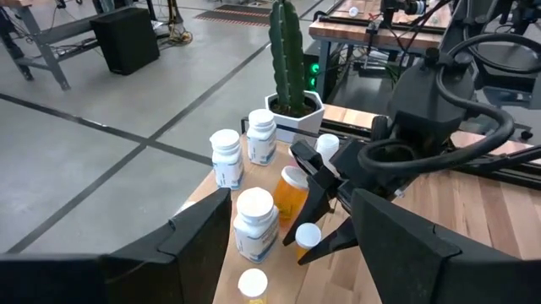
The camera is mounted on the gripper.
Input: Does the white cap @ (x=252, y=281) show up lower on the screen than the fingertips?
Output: yep
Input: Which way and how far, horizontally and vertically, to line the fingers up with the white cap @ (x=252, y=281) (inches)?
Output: left: 1.1 inches and down: 5.6 inches
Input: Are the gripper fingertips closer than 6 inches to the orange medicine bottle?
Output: nope
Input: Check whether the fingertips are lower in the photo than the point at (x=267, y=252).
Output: nope
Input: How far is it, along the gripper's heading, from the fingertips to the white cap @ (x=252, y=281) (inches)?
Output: 4.0 inches
